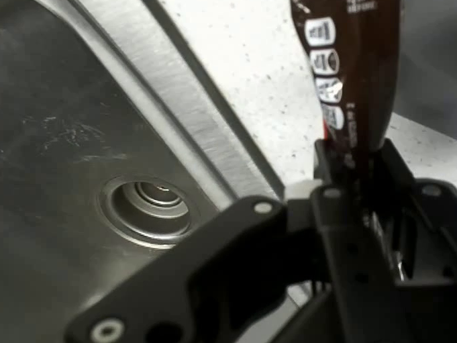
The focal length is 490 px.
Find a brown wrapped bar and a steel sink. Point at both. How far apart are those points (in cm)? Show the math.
Brown wrapped bar: pixel (348, 37), depth ≈ 12.6 cm
Steel sink: pixel (0, 105), depth ≈ 42.8 cm
Difference in the image plane ≈ 25.3 cm
Depth difference = 42.8 - 12.6 = 30.2 cm
Total distance = sqrt(difference in the image plane^2 + depth difference^2) = sqrt(25.3^2 + 30.2^2) = 39.4 cm
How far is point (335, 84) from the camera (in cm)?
13.5
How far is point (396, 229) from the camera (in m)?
0.138
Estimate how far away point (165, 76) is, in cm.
24.2
